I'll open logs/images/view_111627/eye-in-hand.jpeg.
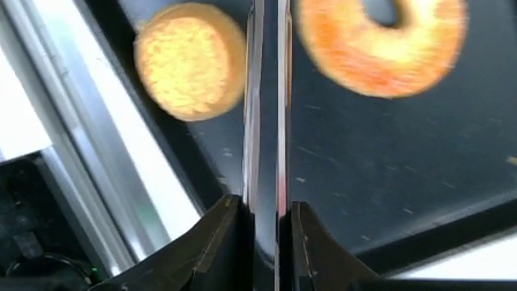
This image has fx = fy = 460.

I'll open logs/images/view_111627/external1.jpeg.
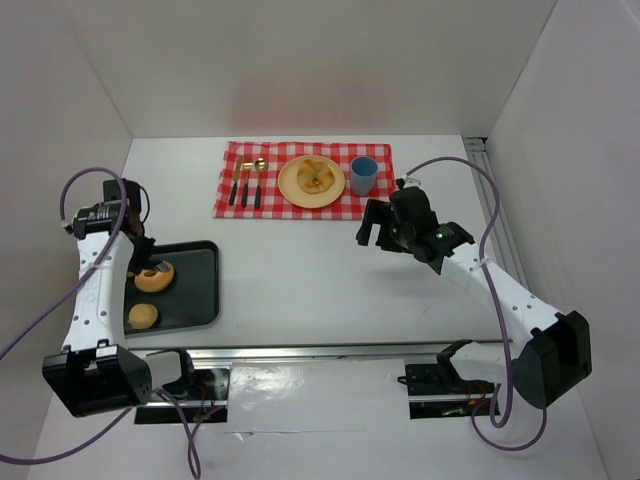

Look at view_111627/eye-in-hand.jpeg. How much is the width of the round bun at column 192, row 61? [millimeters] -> 60 millimetres.
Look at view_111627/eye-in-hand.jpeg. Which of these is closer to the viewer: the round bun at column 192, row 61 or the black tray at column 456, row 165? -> The round bun.
